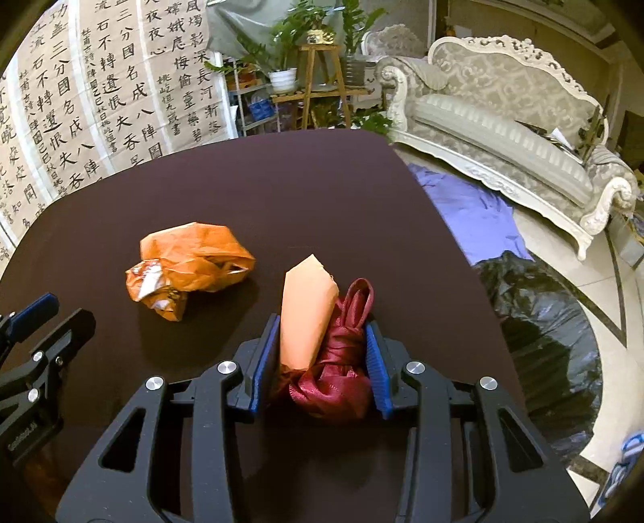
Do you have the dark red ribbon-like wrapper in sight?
Yes
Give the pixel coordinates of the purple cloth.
(x=474, y=213)
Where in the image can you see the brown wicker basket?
I can't see the brown wicker basket here.
